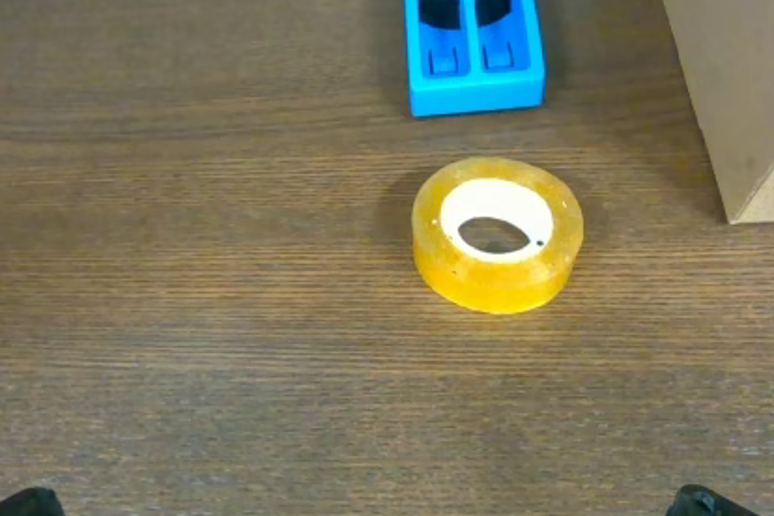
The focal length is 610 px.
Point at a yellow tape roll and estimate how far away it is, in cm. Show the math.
Location: (501, 189)
Endpoints: (414, 235), (582, 235)
Apparent span = 582 - 414 = 168 px
Real span: about 5.5 cm
Depth = focal length * real span / apparent span = 610 * 5.5 / 168 = 20.0 cm
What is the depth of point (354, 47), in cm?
27.9
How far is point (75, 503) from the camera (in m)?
0.19
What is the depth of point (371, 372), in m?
0.20
